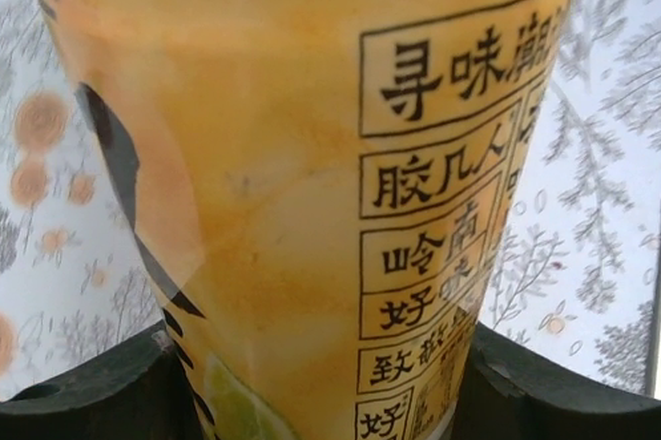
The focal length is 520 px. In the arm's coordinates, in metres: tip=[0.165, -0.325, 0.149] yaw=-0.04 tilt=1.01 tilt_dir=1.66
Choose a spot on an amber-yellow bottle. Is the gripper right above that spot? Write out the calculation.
Amber-yellow bottle: pixel (299, 176)
Spot straight below the gripper: (325, 295)
Gap right in the picture: about 0.021 m (measured parallel to the ground, though from here the point appears left of the landing spot)
Gap up in the picture: about 0.010 m
Picture right, in the arm's axes = (cos(yaw), sin(yaw)) = (cos(-0.04), sin(-0.04)) = (0.999, -0.040)
Picture up, in the arm's axes = (-sin(yaw), cos(yaw)) = (0.040, 0.999)
Move = gap right * picture right + gap up * picture up = 0.021 * (0.999, -0.040) + 0.010 * (0.040, 0.999) = (0.021, 0.009) m
Goal = tip + move = (0.165, -0.325) + (0.021, 0.009) = (0.186, -0.316) m
Distance to move = sqrt(0.021^2 + 0.009^2) = 0.023 m
Lined up (within 0.02 m)? 0.023 >= 0.02, so no
